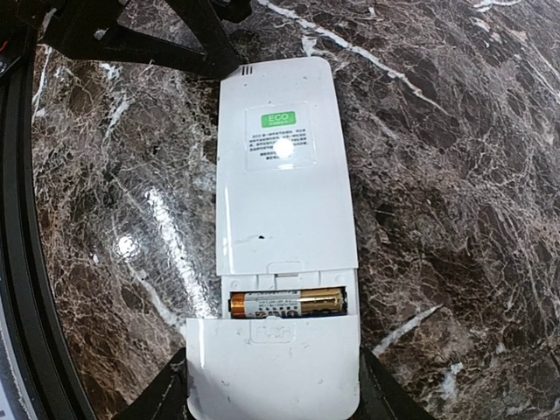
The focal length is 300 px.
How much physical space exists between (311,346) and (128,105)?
0.17 metres

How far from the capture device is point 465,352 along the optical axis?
0.10 meters

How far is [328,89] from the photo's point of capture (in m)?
0.13

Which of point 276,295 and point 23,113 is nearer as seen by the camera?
point 276,295

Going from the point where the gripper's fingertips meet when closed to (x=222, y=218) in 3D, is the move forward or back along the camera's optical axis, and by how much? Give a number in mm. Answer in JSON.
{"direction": "forward", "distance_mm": 24}

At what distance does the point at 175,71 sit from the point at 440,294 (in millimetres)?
188

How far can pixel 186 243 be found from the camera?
135mm

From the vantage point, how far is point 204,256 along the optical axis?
132 millimetres

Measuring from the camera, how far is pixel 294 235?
0.369ft

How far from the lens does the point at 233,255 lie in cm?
11.4

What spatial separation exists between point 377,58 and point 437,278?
0.12m

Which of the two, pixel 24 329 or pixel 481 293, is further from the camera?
pixel 24 329

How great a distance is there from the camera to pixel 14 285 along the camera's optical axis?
0.475ft

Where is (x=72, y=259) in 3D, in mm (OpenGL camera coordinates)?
(-113, -28, -143)

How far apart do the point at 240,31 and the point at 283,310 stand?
16.5 centimetres

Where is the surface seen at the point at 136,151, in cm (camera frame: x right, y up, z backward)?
(-7.5, 3.3, -15.4)

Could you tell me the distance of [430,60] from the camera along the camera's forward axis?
0.14 metres

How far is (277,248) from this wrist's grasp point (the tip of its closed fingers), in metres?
0.04

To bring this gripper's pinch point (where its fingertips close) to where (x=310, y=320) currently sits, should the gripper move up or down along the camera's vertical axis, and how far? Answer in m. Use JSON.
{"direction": "up", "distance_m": 0.018}

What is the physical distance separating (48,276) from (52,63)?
19.5 centimetres

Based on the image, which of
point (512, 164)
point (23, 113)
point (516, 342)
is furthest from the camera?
point (23, 113)

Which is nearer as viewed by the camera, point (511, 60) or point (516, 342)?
point (516, 342)

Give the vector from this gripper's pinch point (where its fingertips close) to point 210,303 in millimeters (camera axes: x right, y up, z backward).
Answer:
(-28, 11, -33)

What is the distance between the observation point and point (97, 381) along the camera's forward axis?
0.403ft

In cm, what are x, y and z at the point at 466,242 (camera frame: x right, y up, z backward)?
(8.8, -1.5, -11.6)

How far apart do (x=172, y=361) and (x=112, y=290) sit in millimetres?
73

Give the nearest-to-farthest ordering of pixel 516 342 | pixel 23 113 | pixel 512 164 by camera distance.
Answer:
pixel 516 342
pixel 512 164
pixel 23 113
